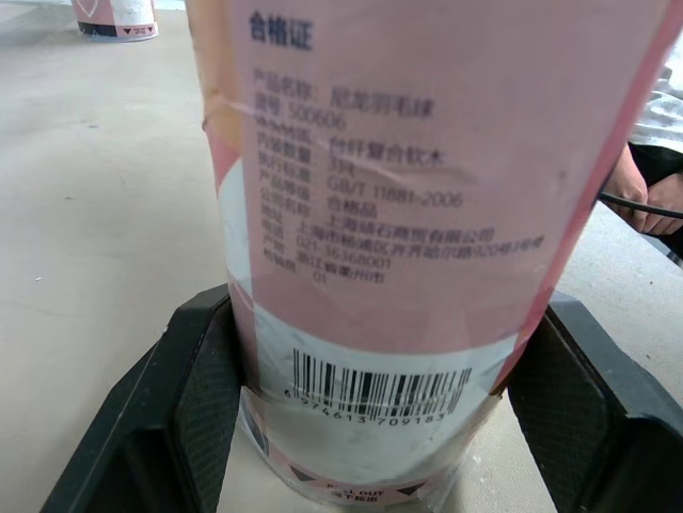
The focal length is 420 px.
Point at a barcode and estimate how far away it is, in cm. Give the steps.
Pixel: (374, 394)
Edge pixels: (294, 379), (459, 397)
Size in the image = sqrt((459 - 294)^2 + (397 - 379)^2) = 166 px
Actual size: about 2.6 cm
Distance from the camera = focal length * actual size / size in the image = 420 * 2.6 / 166 = 6.6 cm
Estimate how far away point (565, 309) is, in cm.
7.2
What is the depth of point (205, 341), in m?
0.067
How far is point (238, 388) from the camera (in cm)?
8.3
